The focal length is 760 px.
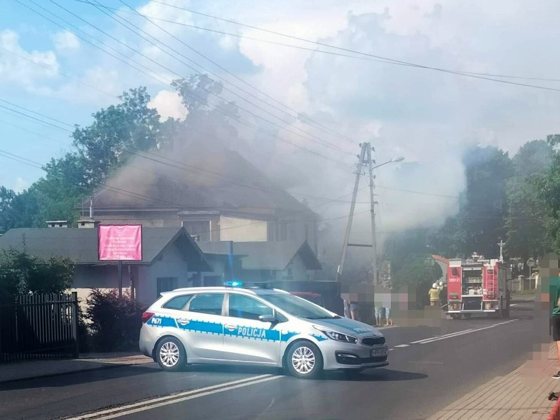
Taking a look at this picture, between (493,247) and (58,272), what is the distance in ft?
149

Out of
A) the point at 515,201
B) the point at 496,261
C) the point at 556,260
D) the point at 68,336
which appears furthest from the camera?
the point at 515,201

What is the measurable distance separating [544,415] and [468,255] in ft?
175

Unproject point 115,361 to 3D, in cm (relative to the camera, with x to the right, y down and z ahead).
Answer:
(-357, 329, 1637)

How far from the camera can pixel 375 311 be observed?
30677mm

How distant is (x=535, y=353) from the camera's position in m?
12.4

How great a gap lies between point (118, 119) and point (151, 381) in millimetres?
54350

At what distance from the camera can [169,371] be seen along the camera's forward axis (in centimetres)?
1378

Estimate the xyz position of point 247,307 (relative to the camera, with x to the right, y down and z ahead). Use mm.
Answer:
(-575, 1712, 13351)

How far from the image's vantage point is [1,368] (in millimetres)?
14907

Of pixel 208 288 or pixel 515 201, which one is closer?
pixel 208 288

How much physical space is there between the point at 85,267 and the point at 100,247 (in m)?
5.34

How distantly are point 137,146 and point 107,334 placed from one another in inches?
1780

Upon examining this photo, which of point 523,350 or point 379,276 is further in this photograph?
point 379,276

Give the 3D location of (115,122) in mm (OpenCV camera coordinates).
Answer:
(-14026, -7476, 64606)

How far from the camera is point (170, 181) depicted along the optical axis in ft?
160

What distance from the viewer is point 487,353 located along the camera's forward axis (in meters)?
17.6

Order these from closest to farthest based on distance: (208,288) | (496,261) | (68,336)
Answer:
(208,288) → (68,336) → (496,261)

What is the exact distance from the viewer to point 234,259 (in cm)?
3562

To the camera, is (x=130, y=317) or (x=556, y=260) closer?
(x=556, y=260)

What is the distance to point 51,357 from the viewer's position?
17305 mm

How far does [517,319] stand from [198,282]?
48.1 feet

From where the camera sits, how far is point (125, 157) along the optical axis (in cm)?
6189
